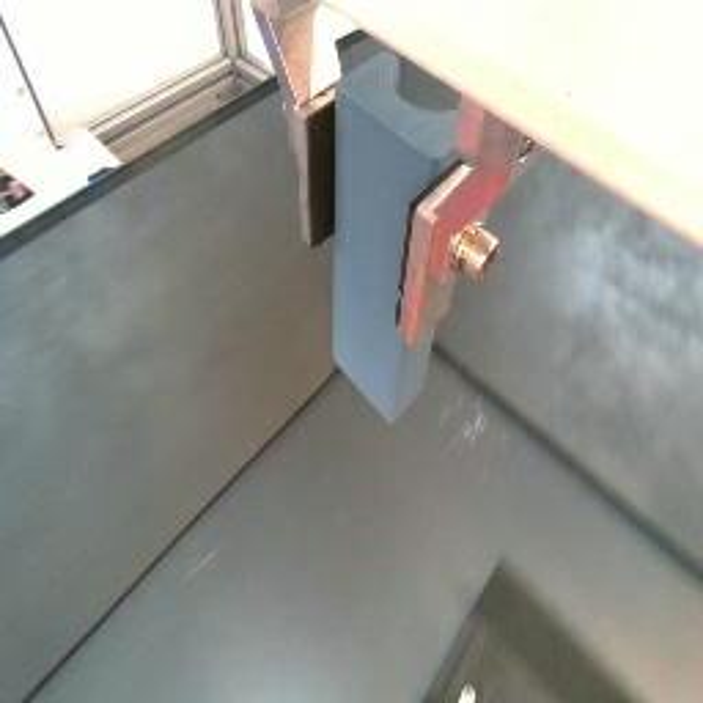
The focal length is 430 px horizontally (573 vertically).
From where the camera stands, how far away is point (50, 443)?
0.318 meters

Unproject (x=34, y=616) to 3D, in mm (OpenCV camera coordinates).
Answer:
(-227, 145, 313)

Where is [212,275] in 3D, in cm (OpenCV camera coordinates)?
(-11.6, -5.2, 38.2)

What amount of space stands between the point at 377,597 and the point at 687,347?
0.302 m

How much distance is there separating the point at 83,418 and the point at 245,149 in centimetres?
22.2

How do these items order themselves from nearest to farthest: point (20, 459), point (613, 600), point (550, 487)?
point (20, 459), point (613, 600), point (550, 487)

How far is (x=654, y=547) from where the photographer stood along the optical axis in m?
0.365

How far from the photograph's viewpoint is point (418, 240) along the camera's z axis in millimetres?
115

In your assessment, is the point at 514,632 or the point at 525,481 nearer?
the point at 514,632

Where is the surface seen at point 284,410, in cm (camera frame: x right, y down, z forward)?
(-5.7, 4.1, 41.9)

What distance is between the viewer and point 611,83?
0.218ft

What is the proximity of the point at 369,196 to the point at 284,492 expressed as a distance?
295 mm

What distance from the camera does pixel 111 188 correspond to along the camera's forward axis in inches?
13.70

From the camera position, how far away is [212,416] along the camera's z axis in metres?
0.381

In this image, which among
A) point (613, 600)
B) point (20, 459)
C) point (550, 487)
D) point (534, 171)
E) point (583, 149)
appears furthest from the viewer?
point (534, 171)

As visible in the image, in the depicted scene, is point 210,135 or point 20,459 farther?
point 210,135

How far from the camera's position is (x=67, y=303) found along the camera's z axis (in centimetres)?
32.4

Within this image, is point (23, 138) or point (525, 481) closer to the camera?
point (525, 481)

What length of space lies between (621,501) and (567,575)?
76 millimetres

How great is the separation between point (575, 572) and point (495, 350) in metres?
0.165

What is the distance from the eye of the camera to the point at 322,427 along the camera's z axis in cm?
42.6

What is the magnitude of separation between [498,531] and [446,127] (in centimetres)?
31.9

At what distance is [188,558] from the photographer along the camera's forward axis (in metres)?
0.364
